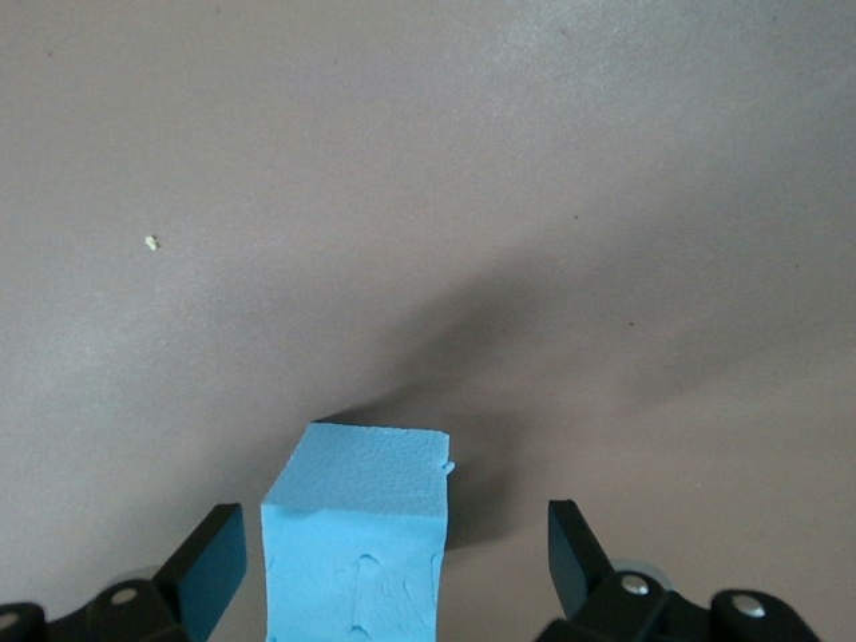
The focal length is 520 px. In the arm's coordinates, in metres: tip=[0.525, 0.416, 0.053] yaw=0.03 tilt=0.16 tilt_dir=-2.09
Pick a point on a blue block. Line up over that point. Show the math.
Blue block: at (355, 511)
Where the gripper would land: (397, 511)
Offset right in the image ≈ -0.011 m
Offset up in the image ≈ 0.006 m
Image right, in the arm's axes = (cos(yaw), sin(yaw)) = (cos(0.03), sin(0.03)) = (1.000, 0.030)
Image up, in the arm's axes = (-sin(yaw), cos(yaw)) = (-0.030, 1.000)
Move = offset right × image right + offset up × image up = -0.011 × (1.000, 0.030) + 0.006 × (-0.030, 1.000) = (-0.011, 0.006) m
New position = tip + move = (0.525, 0.416) + (-0.011, 0.006) = (0.514, 0.422) m
Length of the move = √((-0.011)² + 0.006²) = 0.013 m
Lined up to begin with (within 0.02 m)? 0.013 < 0.02, so yes
